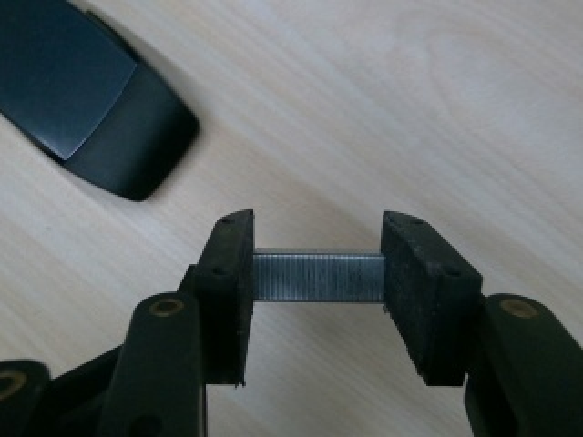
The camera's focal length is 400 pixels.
<question>Can you see the staple strip? Yes or no?</question>
<answer>yes</answer>
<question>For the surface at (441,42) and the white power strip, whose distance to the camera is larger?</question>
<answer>can't see any white power strip</answer>
<question>dist the surface at (61,106) to the surface at (119,212) in cm? Leave out the unit.</question>
<answer>4.2</answer>
